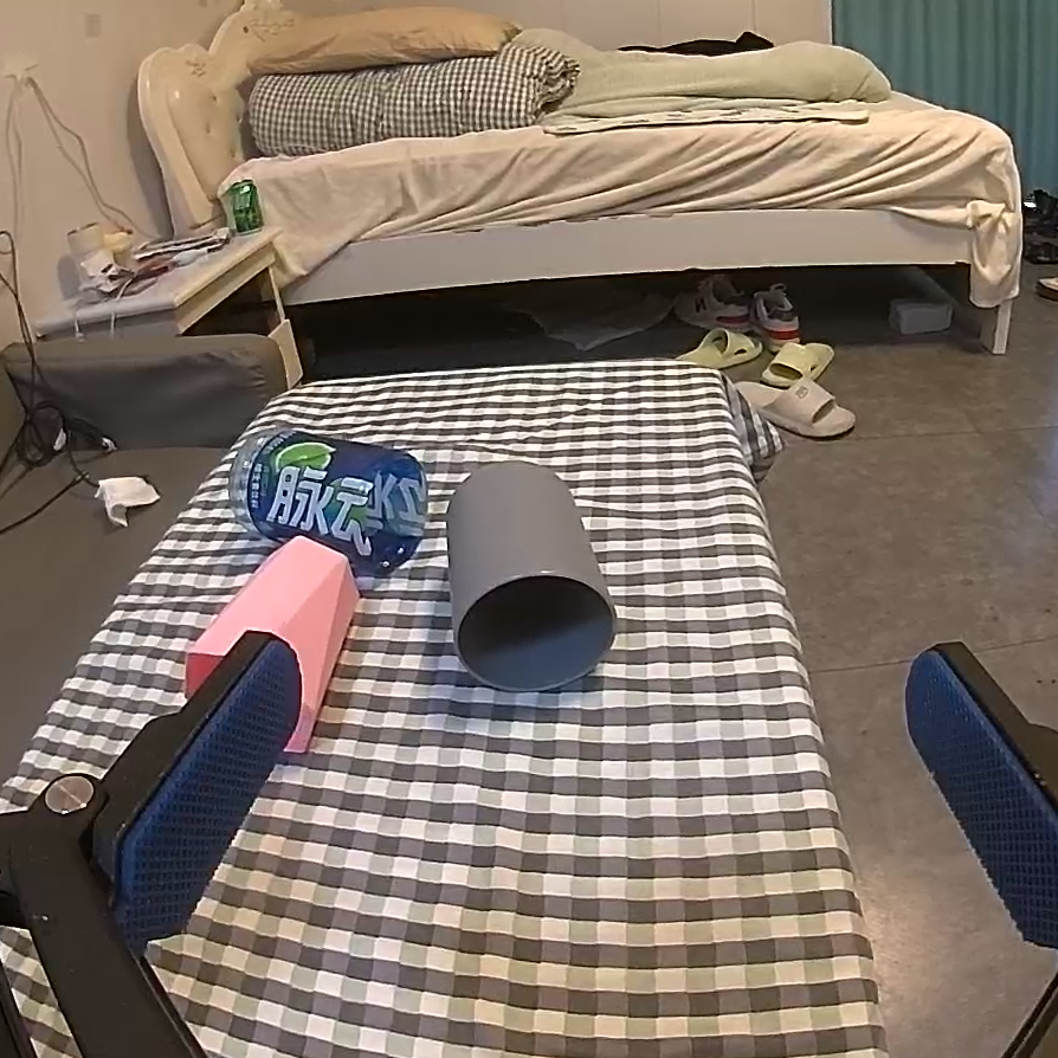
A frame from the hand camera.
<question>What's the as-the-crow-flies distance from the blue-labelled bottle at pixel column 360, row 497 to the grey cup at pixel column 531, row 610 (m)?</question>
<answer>Best guess: 0.109 meters.</answer>
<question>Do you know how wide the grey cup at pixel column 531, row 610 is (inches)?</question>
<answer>Somewhere near 2.5 inches.</answer>
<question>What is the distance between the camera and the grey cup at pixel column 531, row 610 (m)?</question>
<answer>The depth is 0.342 meters.</answer>
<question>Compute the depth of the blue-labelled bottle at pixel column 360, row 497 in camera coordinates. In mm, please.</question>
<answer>Approximately 367 millimeters.</answer>
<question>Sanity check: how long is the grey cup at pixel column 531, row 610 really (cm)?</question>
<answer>About 11.3 centimeters.</answer>
